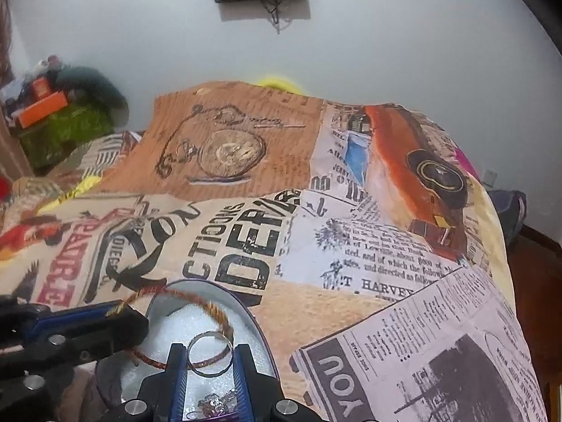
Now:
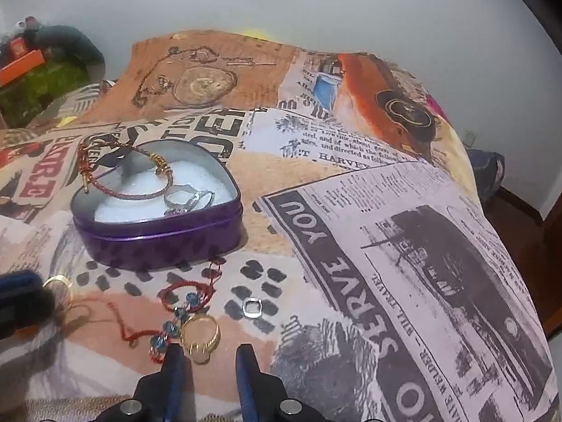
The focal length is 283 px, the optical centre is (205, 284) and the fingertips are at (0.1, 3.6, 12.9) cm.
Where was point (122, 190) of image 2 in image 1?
[148, 348]
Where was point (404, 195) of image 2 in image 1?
[444, 326]
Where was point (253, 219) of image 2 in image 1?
[289, 383]
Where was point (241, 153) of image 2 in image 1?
[278, 283]
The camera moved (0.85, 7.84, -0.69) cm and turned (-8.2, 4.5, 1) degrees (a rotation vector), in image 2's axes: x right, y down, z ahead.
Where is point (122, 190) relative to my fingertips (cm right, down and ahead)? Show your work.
In image 1: (148, 348)
Lens distortion: too large to triangulate
Depth by eye ~ 17.7 cm
Right of the camera ~ -5.6 cm
Down from the camera ~ -6.3 cm
Offset = (right, down, depth) - fingertips = (-5.6, -6.3, 17.7) - (0.1, 3.6, 12.9) = (-5.7, -9.9, 4.8) cm
If I closed now, would that point be between the fingertips? no
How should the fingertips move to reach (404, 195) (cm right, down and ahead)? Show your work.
In image 1: (444, 326)
Lens distortion: too large to triangulate
Depth by eye ~ 18.1 cm
Right of the camera ~ 16.3 cm
Down from the camera ~ -7.3 cm
Offset = (right, down, depth) - fingertips = (16.3, -7.3, 18.1) - (0.1, 3.6, 12.9) = (16.2, -10.9, 5.2) cm
If I closed now, would that point be between the fingertips? no
